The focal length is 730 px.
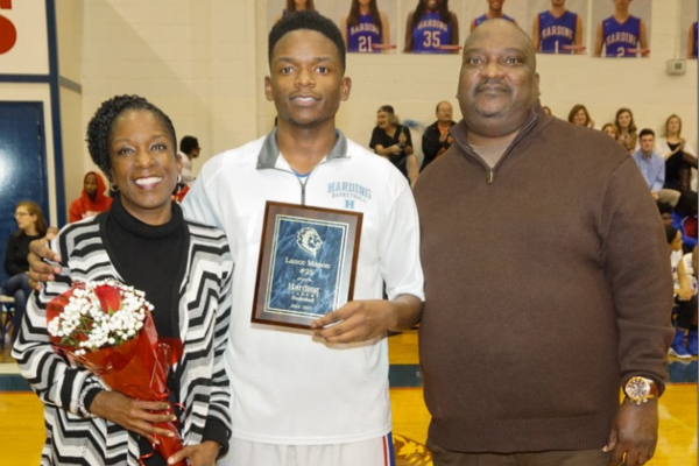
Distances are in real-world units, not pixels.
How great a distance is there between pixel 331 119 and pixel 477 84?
1.69 ft

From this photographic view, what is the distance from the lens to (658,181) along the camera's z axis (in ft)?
33.7

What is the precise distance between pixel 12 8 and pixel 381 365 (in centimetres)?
819

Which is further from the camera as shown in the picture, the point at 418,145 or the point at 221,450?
the point at 418,145

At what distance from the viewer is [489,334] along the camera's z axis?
2.27 metres

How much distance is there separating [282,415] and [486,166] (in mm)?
1008

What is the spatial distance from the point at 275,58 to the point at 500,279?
96cm

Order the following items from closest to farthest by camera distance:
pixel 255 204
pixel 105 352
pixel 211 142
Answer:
pixel 105 352, pixel 255 204, pixel 211 142

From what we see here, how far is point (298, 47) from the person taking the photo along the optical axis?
2182mm

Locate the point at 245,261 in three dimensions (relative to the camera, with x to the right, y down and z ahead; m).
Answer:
(-0.31, 0.08, 2.15)

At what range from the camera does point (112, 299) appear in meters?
1.79

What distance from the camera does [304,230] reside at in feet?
6.88

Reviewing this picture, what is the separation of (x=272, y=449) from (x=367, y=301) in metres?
0.52

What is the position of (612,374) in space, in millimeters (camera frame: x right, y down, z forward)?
(825, 444, 2307)

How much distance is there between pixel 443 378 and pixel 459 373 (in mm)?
66

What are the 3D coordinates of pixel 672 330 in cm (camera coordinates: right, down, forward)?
(96, 29, 218)

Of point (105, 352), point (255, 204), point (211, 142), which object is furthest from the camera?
point (211, 142)

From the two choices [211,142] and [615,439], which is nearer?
[615,439]

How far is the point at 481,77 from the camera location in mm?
2385

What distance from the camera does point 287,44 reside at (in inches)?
86.4

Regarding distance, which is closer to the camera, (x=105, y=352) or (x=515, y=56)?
(x=105, y=352)

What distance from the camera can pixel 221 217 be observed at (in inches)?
87.0

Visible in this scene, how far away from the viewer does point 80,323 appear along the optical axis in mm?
1758
